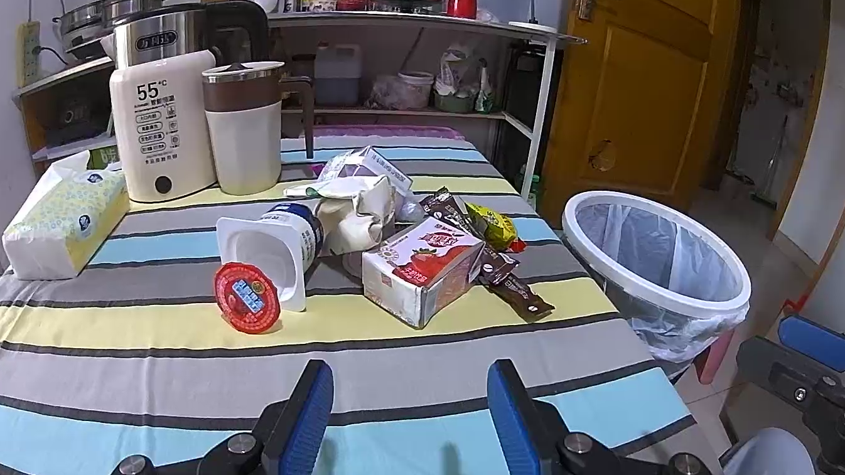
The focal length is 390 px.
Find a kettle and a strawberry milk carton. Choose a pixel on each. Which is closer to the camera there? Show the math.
Kettle: pixel (164, 48), depth ~ 29.1 cm
Strawberry milk carton: pixel (422, 268), depth ~ 24.2 cm
Depths: 24.2 < 29.1
Closer: strawberry milk carton
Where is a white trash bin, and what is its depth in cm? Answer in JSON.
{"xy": [670, 274], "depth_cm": 44.6}
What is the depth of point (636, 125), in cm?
119.4
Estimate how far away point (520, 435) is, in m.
0.08
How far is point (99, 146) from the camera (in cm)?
88.7
